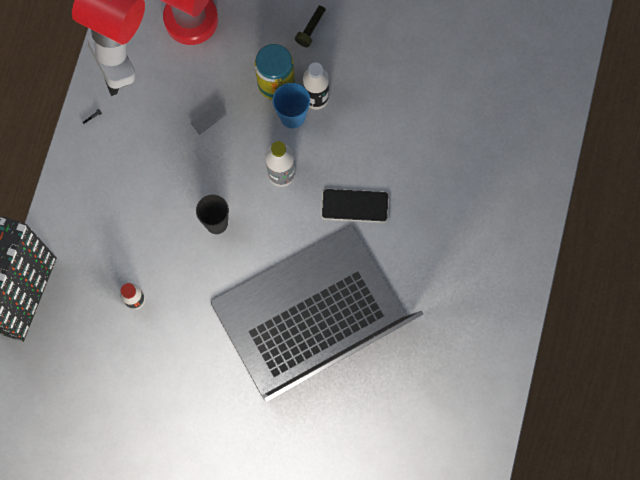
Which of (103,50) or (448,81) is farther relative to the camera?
(448,81)

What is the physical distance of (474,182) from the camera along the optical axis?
2701 millimetres

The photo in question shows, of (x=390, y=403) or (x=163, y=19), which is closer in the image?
(x=390, y=403)

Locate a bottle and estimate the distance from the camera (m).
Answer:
(317, 85), 2.624 m

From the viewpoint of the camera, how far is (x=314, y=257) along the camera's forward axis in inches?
104.34

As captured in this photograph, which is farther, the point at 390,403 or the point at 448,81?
the point at 448,81

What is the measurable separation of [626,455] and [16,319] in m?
1.720

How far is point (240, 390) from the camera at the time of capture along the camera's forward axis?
2593 millimetres

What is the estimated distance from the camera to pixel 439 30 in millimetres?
2791

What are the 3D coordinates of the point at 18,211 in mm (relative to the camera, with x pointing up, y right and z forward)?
(81, -857, 3560)

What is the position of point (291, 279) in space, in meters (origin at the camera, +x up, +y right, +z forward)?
(-0.083, -0.060, 2.639)

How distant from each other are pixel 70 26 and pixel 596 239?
1651 millimetres

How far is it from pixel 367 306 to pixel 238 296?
272 millimetres

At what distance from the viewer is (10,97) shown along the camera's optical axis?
3.647 metres

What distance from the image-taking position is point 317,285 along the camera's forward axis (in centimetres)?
263.5

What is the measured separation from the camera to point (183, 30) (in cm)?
275.9

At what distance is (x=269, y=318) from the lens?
103.08 inches

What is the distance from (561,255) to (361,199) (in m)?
1.024
